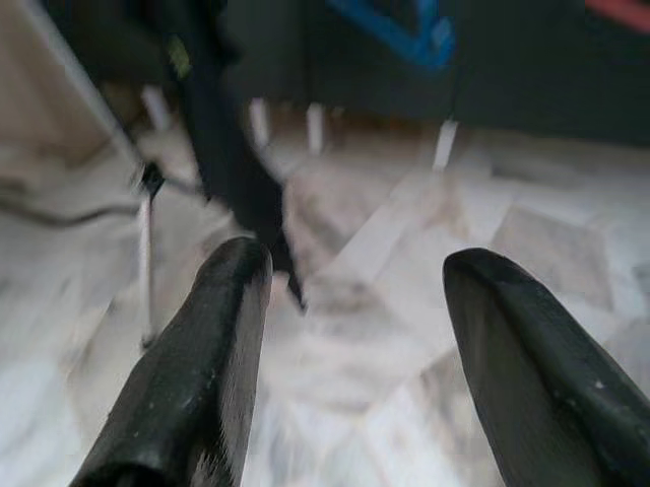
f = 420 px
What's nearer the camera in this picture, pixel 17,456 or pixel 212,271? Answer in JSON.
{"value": "pixel 212,271"}
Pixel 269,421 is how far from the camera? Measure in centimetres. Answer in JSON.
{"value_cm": 78.3}
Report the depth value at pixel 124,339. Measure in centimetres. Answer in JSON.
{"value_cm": 90.1}
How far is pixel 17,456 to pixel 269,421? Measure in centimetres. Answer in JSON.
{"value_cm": 46.9}
